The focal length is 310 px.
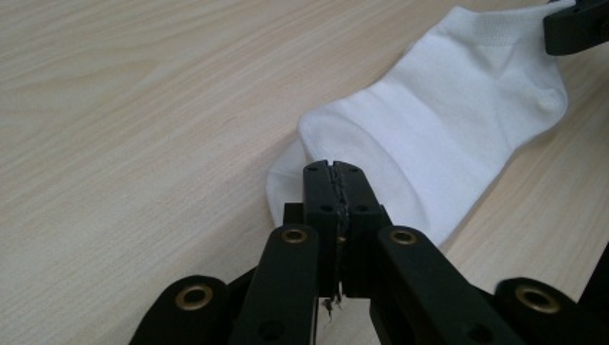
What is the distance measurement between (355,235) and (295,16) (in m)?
0.186

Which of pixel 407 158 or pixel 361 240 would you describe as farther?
pixel 407 158

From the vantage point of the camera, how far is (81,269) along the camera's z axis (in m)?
0.124

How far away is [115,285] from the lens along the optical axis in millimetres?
123

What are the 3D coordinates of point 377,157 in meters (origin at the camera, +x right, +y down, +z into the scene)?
(0.032, -0.007, 0.140)

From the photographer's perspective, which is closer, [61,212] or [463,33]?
[61,212]

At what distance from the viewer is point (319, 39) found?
208 millimetres

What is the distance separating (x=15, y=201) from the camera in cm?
13.2

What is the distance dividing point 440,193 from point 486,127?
0.171 ft

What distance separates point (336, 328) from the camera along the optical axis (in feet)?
0.413

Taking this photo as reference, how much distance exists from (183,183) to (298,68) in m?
0.099

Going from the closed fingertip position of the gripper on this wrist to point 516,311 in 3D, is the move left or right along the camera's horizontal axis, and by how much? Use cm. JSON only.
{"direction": "right", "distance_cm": 2.8}

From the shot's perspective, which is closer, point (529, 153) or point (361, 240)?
point (361, 240)

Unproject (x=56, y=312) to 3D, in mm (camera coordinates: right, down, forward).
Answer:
(-93, 52, 116)

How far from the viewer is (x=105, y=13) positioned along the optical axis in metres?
0.191

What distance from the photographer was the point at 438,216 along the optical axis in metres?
0.142

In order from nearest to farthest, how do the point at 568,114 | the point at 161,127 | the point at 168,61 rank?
the point at 161,127 → the point at 168,61 → the point at 568,114

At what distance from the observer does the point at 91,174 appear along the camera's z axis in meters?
0.143

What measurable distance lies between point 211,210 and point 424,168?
107mm

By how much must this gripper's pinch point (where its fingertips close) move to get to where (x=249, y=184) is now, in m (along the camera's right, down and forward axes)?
(-0.036, -0.002, 0.038)

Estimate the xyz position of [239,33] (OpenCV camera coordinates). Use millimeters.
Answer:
(-42, -89, 200)

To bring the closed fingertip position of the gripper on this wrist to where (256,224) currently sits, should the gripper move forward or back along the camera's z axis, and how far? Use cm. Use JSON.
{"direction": "forward", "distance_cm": 2.9}

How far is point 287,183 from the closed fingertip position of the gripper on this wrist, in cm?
3.5

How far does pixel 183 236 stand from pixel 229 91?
0.085 meters

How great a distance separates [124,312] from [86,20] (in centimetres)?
17.2

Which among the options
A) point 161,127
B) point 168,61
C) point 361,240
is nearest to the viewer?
point 361,240

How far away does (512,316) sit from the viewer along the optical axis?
0.055 m
